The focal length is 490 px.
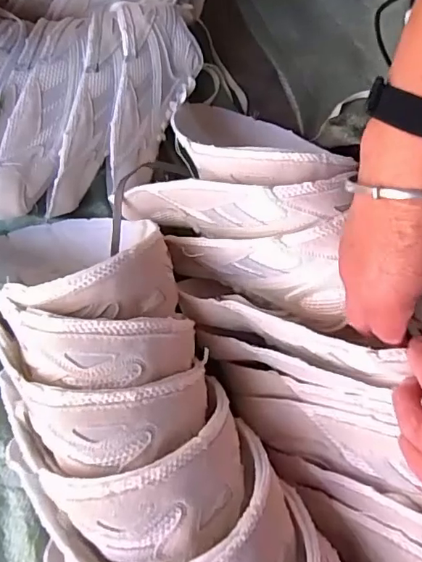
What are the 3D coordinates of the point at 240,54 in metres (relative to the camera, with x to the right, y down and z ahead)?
(0.038, -0.294, 0.604)

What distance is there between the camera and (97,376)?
0.341m

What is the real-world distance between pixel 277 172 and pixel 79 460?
25.2 centimetres

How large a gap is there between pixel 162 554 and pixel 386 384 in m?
0.182

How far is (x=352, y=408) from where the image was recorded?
0.399m

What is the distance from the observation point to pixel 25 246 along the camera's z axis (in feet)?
1.704

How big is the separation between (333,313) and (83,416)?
20.6 cm

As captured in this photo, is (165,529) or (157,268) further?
(157,268)

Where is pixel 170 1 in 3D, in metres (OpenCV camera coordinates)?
(-0.043, -0.308, 0.494)

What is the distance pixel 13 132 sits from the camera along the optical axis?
44.2cm

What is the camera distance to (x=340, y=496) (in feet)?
1.380

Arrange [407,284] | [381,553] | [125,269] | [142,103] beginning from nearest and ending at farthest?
[407,284] → [125,269] → [381,553] → [142,103]

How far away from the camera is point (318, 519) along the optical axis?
0.433m

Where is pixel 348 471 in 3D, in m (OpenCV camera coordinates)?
(0.095, 0.131, 0.418)

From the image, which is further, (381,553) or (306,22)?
(306,22)

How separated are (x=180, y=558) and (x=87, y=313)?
6.23 inches

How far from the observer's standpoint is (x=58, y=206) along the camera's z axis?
1.659ft

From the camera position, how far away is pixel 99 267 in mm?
355

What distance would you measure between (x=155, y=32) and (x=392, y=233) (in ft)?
0.998

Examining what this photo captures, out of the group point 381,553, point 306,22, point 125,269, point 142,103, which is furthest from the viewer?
point 306,22

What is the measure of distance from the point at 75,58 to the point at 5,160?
124 millimetres

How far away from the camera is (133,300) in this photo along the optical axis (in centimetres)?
36.8

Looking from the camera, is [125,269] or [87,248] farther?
[87,248]
